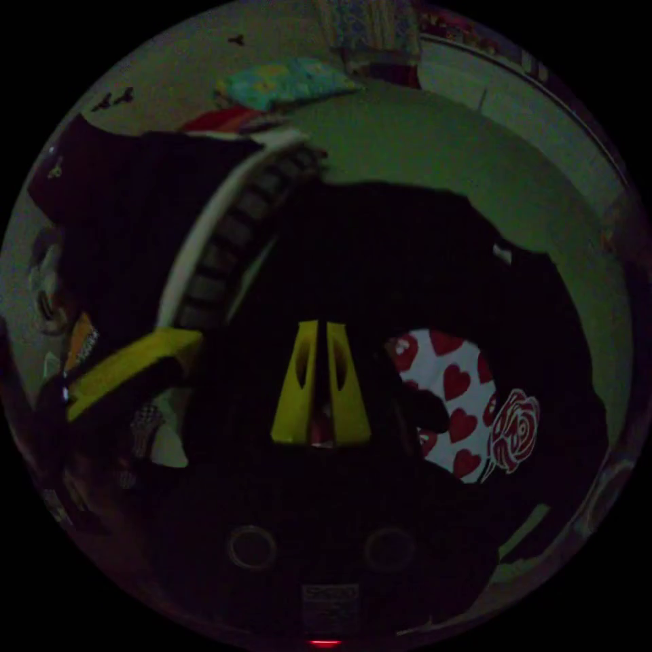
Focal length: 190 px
The depth of the black short sleeve seen at (435, 272) is 0.22 m.
From the black short sleeve seen at (435, 272) to the spot at (476, 409) it is 0.19 m.
The spot at (312, 284) has a depth from the camera of 0.24 m.
In this photo, of the spot at (424, 172) and the spot at (206, 236), the more distant one is the spot at (424, 172).
The picture puts the spot at (269, 170) at a depth of 0.19 m.
The distance of the spot at (269, 170) from the spot at (206, 236) is about 0.12 m.
